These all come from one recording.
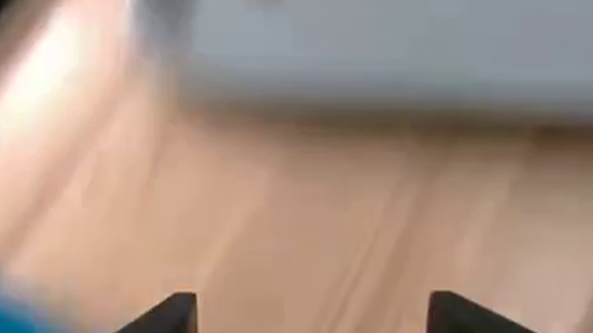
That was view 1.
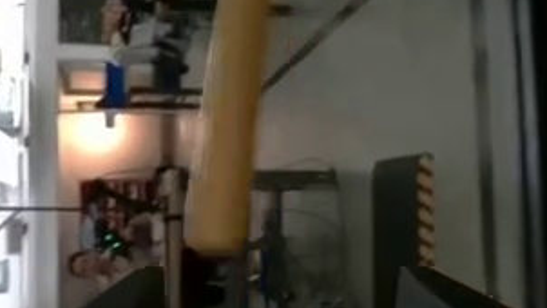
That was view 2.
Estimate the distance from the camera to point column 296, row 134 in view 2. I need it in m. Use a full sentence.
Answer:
Seen from the camera, point column 296, row 134 in view 2 lies at a depth of 3.689 metres.
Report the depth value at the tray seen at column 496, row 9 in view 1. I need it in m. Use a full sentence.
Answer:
Looking through the camera, the tray seen at column 496, row 9 in view 1 is about 0.278 metres away.
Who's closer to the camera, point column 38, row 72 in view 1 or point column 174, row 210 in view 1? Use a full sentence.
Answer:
Between point column 38, row 72 in view 1 and point column 174, row 210 in view 1, the one closer to the camera is point column 174, row 210 in view 1.
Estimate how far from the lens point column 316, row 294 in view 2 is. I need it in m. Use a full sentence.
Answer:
Point column 316, row 294 in view 2 lies at roughly 3.238 metres from the camera.
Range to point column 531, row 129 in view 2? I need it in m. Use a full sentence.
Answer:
Along the camera's viewing axis, point column 531, row 129 in view 2 is 0.320 metres out.
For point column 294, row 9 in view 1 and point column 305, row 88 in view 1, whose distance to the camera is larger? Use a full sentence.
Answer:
Between point column 294, row 9 in view 1 and point column 305, row 88 in view 1, the one lying at greater depth is point column 294, row 9 in view 1.
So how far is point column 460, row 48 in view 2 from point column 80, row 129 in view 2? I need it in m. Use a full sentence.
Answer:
The real-world distance between point column 460, row 48 in view 2 and point column 80, row 129 in view 2 is approximately 2.750 metres.
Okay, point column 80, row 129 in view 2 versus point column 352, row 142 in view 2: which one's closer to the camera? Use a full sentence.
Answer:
Of point column 80, row 129 in view 2 and point column 352, row 142 in view 2, the shallower in depth is point column 352, row 142 in view 2.
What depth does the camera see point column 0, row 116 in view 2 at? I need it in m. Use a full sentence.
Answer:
The distance from the camera to point column 0, row 116 in view 2 is 3.851 metres.
